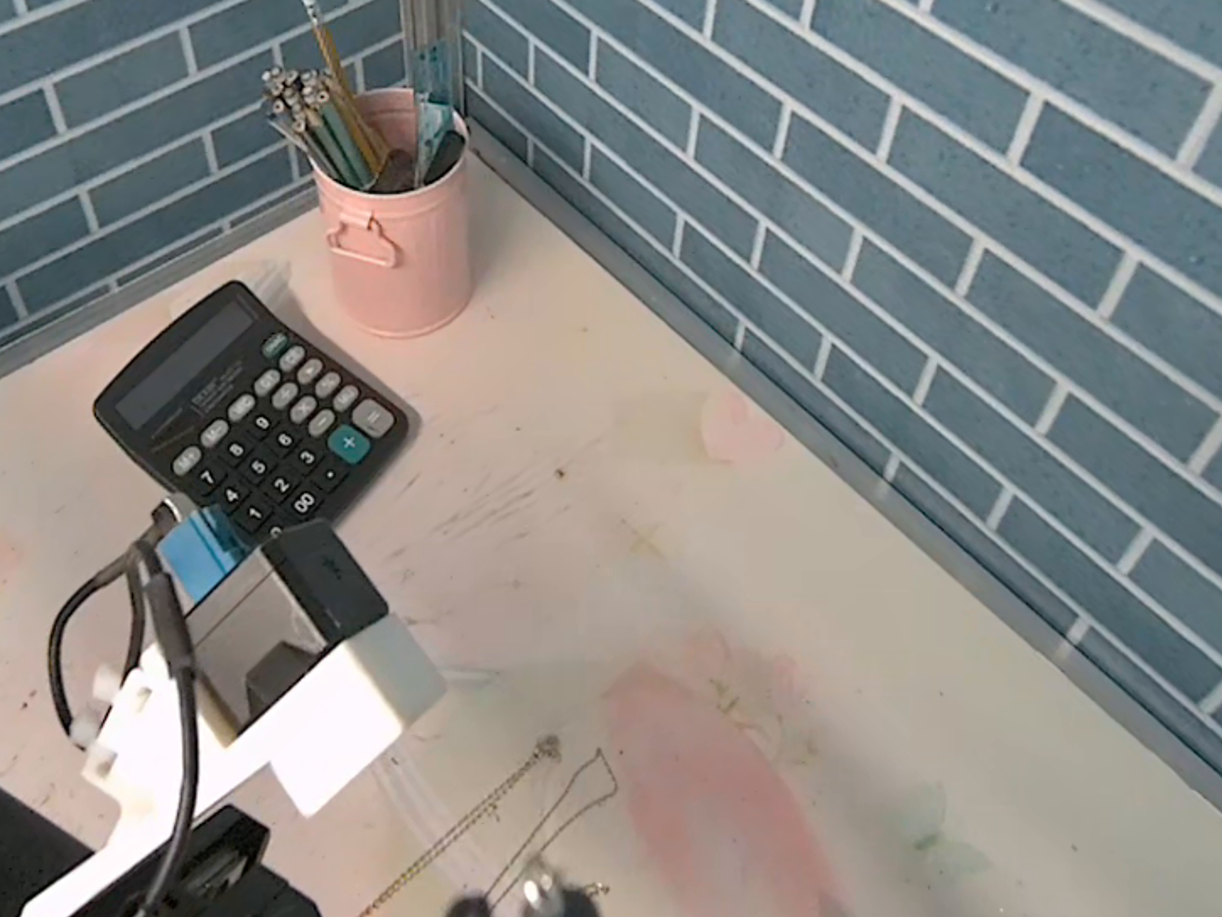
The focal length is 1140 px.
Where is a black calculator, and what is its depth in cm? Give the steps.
Position in the image: (247, 419)
Endpoints: (149, 343), (354, 498)
Span in pixels = √((354 - 149)² + (498 - 343)²) = 257 px
Real span ≈ 15.1 cm
Distance = focal length · real span / span in pixels = 1140 · 15.1 / 257 = 67.0 cm
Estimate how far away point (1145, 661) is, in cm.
57.9
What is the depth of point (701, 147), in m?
0.682
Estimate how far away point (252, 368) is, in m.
0.677
